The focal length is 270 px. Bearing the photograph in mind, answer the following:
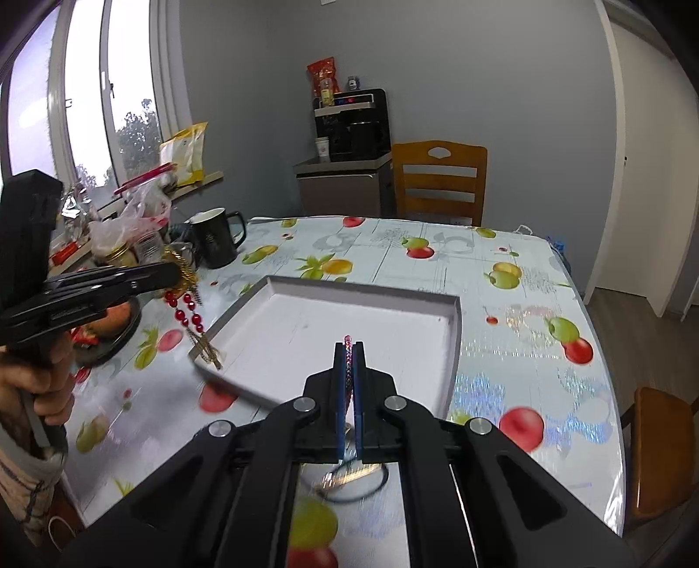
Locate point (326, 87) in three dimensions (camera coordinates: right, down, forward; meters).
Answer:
(-0.098, -1.004, 1.080)

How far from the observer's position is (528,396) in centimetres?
21.7

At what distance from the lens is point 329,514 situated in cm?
16.2

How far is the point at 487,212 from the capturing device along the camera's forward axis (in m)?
1.24

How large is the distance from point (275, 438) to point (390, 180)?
4.382 feet

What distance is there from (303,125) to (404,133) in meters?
0.59

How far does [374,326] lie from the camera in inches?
13.44

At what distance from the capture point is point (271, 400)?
229mm

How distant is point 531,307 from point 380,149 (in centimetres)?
114.3

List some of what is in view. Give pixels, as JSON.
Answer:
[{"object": "tray", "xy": [455, 332]}]

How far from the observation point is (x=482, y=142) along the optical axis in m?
1.06

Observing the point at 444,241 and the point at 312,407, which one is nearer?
the point at 312,407

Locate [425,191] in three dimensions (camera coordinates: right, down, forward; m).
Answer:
(0.363, -0.431, 1.130)

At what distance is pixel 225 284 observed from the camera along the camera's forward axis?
0.49 metres

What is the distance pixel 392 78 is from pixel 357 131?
1.178ft

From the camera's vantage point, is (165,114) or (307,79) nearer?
(165,114)

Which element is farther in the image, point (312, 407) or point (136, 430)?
point (136, 430)

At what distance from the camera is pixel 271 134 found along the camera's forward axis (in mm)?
1386
